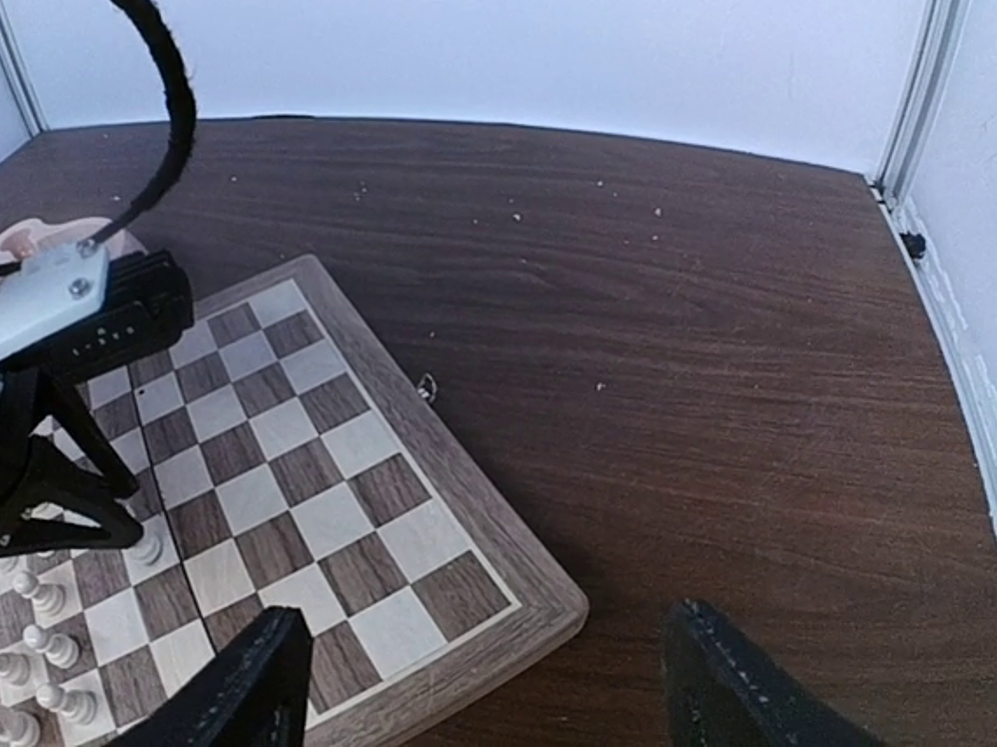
Q: What is the Euclidean distance from the gripper fingertips to the chessboard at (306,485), in metres?
A: about 0.191 m
